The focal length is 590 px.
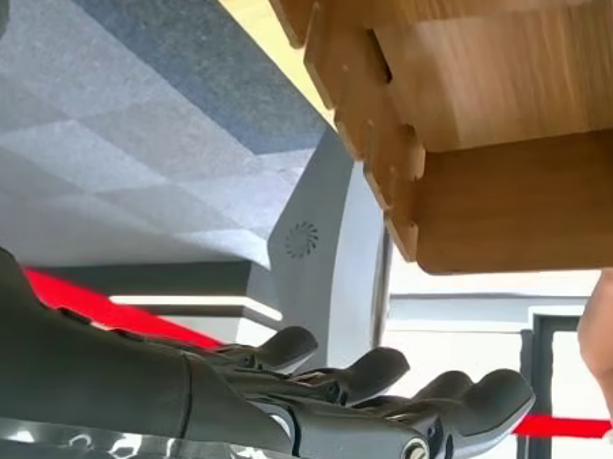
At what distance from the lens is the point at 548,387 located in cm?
303.0

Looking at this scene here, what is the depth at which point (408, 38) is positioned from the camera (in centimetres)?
23.9

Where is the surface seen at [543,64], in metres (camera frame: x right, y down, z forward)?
(0.095, -0.066, 0.225)

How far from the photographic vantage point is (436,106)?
0.26 m

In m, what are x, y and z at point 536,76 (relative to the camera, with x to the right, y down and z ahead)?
(0.094, -0.063, 0.230)

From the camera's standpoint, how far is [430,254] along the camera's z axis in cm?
26.1

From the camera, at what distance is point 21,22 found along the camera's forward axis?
1673 millimetres

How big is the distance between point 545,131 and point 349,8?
99 mm

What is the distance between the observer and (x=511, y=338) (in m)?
3.00

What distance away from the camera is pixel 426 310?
295.2 centimetres

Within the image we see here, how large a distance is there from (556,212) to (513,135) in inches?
1.69

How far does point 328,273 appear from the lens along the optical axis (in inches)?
49.71

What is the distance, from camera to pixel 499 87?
0.24m

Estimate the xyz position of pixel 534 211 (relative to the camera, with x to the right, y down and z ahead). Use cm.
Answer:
(9.7, -0.8, 23.9)
